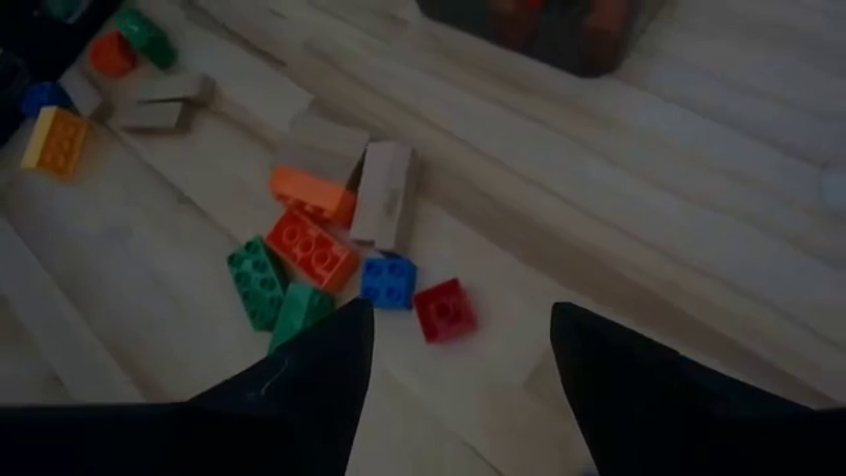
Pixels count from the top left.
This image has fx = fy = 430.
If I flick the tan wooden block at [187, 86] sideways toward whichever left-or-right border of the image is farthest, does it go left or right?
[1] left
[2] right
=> [2] right
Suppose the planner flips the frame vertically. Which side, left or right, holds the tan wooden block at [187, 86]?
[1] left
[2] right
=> [1] left
